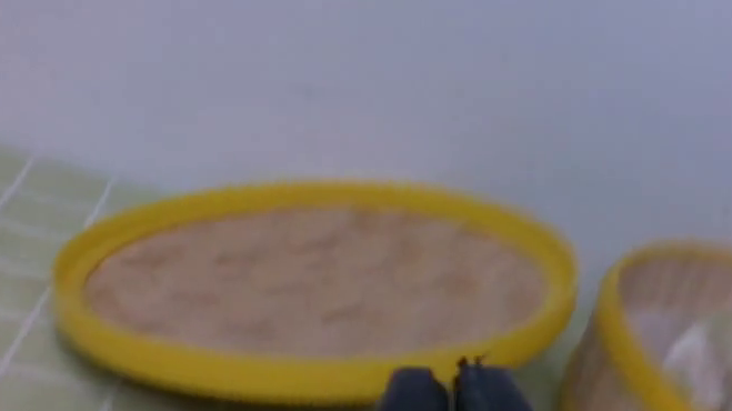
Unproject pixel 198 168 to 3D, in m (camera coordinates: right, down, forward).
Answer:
(-0.106, -0.024, 0.646)

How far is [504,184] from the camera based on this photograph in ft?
2.11

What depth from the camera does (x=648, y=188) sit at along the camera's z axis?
64.1 cm

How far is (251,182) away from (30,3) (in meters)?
0.17

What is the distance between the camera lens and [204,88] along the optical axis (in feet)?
2.05

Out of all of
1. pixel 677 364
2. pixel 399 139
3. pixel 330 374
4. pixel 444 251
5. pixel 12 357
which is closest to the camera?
pixel 330 374

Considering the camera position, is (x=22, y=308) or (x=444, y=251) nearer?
(x=22, y=308)

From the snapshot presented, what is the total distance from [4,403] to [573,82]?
1.206ft

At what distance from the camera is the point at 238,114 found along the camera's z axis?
0.63 m

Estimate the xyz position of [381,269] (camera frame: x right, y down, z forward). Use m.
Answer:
(0.009, 0.037, 0.575)

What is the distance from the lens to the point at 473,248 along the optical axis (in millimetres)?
582

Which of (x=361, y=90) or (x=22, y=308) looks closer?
(x=22, y=308)

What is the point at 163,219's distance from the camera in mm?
590

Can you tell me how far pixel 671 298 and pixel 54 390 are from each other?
14.62 inches

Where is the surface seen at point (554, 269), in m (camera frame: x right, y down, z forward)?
(0.100, 0.034, 0.524)

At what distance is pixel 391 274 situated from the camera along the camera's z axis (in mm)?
569

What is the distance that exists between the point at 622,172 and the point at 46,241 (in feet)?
1.15

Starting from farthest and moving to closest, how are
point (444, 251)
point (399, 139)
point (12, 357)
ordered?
point (399, 139), point (444, 251), point (12, 357)

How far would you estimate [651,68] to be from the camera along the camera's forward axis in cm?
60.7

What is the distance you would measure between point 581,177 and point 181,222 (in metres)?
0.25

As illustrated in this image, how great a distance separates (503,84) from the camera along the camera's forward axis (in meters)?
0.61

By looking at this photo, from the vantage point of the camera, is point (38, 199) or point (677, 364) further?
point (38, 199)

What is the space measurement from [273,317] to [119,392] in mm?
92
